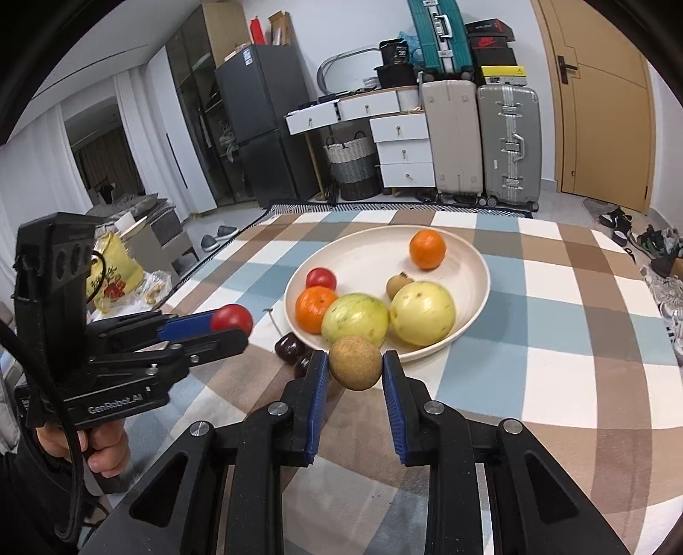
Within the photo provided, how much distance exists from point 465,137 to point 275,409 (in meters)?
1.793

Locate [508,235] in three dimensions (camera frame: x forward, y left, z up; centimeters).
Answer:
(33.9, -23.3, 9.0)

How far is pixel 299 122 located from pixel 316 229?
178.8 cm

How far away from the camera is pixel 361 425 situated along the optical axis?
7.44 inches

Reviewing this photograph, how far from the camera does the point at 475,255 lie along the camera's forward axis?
27.4cm

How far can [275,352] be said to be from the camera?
0.245 m

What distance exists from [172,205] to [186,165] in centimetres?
170.1

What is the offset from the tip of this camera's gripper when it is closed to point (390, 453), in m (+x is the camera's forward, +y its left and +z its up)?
(0.036, -0.026, -0.079)

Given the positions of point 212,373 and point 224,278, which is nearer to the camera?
point 212,373

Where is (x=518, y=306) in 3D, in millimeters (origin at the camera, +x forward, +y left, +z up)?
(239, -174, -12)

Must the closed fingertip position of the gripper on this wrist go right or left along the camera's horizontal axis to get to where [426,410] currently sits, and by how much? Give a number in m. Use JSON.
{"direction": "right", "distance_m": 0.022}

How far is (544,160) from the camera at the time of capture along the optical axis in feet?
4.962

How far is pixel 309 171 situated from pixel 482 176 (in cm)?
148.6

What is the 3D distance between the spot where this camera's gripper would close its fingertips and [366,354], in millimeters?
19

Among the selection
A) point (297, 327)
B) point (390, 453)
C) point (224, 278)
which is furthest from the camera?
point (224, 278)

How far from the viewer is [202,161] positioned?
101.64 inches

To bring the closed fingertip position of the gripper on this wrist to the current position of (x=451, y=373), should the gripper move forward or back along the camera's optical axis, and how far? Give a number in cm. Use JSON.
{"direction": "forward", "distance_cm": 7.6}

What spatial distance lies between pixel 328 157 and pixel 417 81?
99.6cm

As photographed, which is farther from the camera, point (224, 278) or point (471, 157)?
point (471, 157)

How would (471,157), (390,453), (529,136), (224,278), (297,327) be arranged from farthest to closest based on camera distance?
(471,157) > (529,136) > (224,278) > (297,327) > (390,453)

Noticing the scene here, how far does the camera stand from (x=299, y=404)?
3.18 inches

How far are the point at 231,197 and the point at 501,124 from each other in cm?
297.5

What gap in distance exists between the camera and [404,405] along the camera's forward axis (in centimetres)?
8.0

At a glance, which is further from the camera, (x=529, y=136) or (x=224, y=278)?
(x=529, y=136)

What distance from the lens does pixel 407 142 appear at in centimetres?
156.5

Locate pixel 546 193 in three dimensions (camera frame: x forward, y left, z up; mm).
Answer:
(1607, -1590, 841)

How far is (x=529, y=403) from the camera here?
16.3 cm
